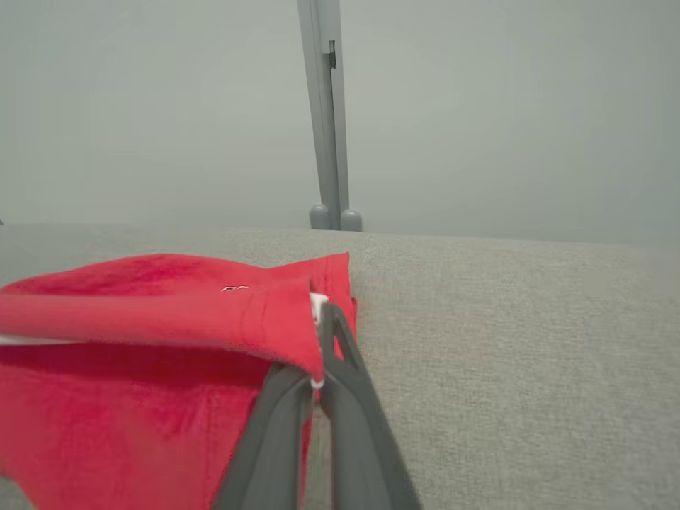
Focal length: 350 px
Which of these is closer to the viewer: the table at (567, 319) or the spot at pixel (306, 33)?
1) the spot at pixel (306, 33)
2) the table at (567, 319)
2) the table at (567, 319)
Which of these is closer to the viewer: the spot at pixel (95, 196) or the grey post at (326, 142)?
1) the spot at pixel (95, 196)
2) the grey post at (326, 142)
2) the grey post at (326, 142)
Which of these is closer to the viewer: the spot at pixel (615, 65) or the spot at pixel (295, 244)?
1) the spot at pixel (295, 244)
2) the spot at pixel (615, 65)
1) the spot at pixel (295, 244)
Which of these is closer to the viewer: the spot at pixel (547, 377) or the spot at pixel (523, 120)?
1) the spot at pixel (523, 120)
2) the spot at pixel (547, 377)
2) the spot at pixel (547, 377)
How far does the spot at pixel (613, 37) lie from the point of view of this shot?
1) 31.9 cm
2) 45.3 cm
2) 45.3 cm
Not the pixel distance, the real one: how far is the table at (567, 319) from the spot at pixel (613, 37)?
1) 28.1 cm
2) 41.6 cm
2) 41.6 cm
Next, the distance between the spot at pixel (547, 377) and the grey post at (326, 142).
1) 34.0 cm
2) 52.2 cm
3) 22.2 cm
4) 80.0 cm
2) 52.2 cm
